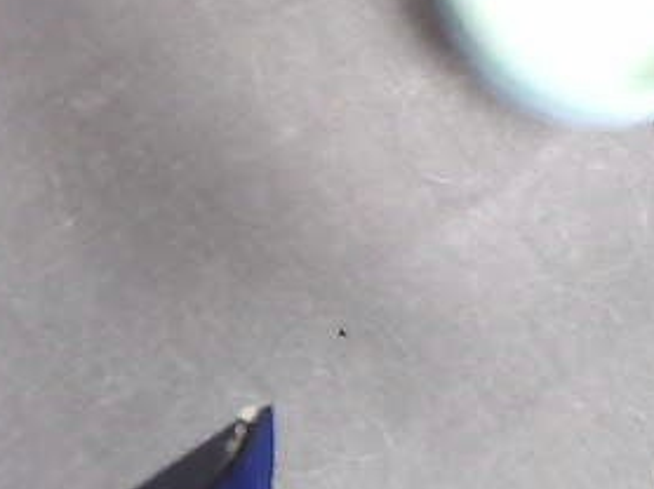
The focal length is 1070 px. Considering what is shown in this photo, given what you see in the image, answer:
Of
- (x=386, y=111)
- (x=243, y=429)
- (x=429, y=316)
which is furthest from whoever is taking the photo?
(x=386, y=111)

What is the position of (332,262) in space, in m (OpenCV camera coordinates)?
(0.003, 0.008, 0.499)

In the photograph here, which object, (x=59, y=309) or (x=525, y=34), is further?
(x=59, y=309)

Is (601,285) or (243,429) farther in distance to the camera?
(601,285)

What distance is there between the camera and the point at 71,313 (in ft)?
1.619

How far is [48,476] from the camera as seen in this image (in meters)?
0.467

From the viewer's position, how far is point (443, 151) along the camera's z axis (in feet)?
1.703

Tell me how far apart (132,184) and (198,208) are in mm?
33

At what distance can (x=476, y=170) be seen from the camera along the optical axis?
515mm

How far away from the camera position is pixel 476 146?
1.705ft

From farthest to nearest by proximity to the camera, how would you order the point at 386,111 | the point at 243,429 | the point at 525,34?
the point at 386,111
the point at 525,34
the point at 243,429

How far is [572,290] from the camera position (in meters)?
0.490

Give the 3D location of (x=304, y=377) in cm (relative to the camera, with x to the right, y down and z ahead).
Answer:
(-0.9, 5.9, 47.8)

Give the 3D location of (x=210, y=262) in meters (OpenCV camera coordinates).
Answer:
(-0.052, 0.008, 0.501)

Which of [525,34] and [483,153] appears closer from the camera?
[525,34]

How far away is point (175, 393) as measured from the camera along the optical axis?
47.8 cm

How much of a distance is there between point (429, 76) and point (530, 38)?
90 mm

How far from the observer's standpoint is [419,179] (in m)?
0.514

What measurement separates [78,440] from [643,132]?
300mm

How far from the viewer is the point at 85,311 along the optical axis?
494mm

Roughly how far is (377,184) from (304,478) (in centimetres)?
14.2

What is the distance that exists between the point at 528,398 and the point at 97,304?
19.6 cm

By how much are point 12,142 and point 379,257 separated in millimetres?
180
